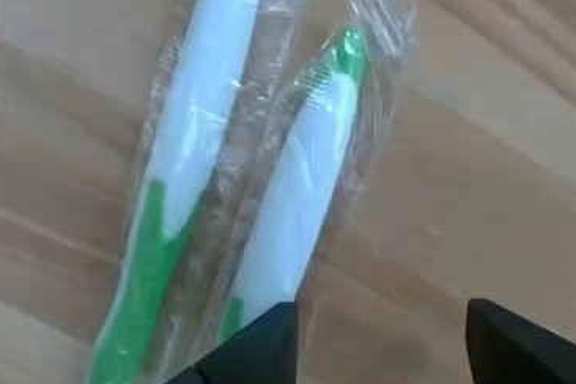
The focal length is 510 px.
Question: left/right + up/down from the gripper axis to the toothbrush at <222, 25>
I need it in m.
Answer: 0.033 meters to the left, 0.059 meters up.

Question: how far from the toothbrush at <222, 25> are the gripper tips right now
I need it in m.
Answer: Roughly 0.068 meters.

